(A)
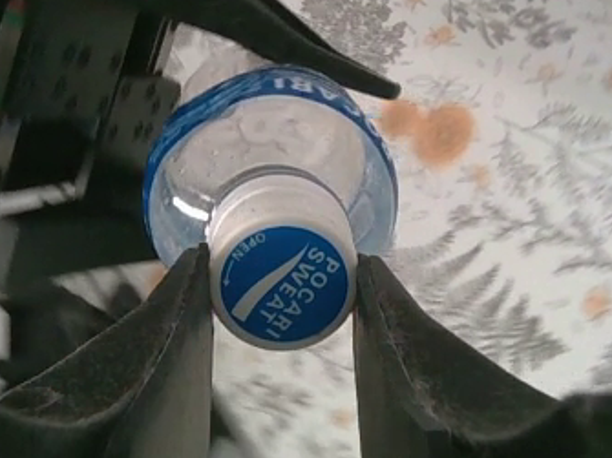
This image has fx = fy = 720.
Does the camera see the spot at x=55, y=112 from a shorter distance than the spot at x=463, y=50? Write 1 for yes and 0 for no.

1

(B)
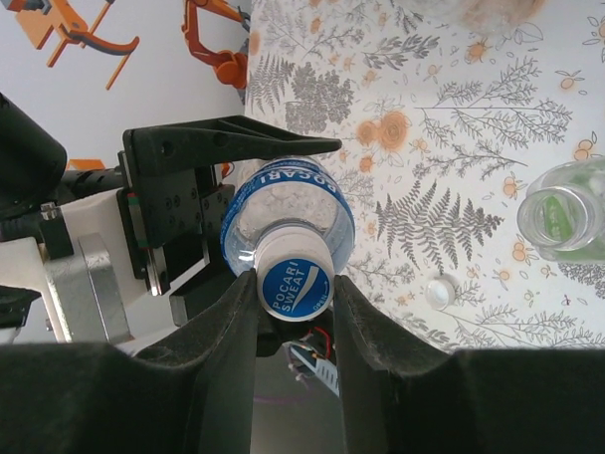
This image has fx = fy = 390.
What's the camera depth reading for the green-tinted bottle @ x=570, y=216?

184 mm

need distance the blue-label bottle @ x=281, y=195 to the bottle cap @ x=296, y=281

47 mm

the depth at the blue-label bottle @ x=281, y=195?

172 mm

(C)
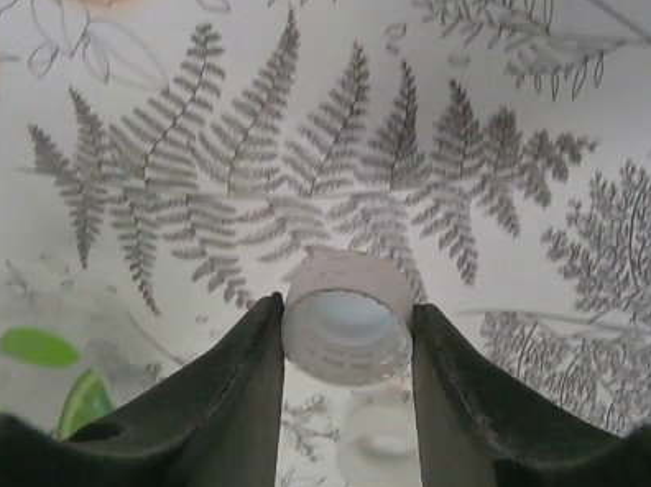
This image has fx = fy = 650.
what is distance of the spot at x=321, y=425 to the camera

234 mm

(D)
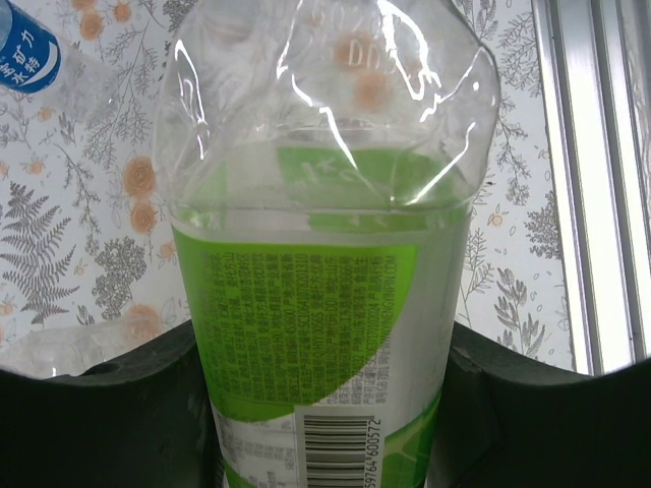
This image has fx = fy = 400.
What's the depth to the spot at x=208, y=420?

94 mm

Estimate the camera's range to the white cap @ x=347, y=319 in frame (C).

137 mm

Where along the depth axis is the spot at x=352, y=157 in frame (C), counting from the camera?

176 mm

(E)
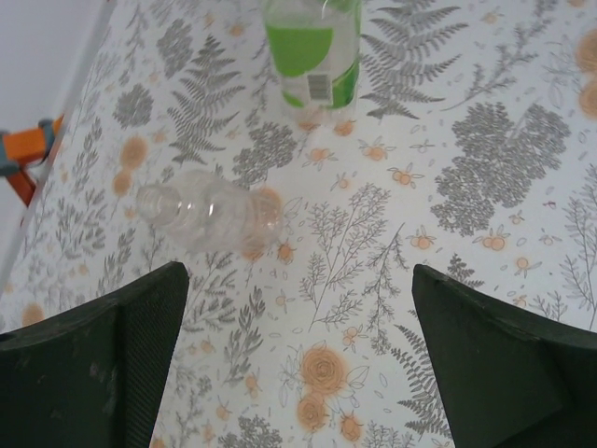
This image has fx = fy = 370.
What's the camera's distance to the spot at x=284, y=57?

223 mm

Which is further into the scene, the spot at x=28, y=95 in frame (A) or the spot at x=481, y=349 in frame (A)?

the spot at x=481, y=349 in frame (A)

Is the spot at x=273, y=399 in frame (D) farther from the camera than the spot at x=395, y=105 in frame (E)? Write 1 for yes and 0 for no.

0

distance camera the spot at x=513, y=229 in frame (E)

307 mm

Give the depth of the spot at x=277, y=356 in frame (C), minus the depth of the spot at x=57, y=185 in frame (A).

-102 mm

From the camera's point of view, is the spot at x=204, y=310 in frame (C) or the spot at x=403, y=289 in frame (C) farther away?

the spot at x=204, y=310 in frame (C)

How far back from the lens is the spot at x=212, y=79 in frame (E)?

426 mm

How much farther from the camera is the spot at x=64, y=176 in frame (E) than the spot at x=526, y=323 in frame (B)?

142 mm

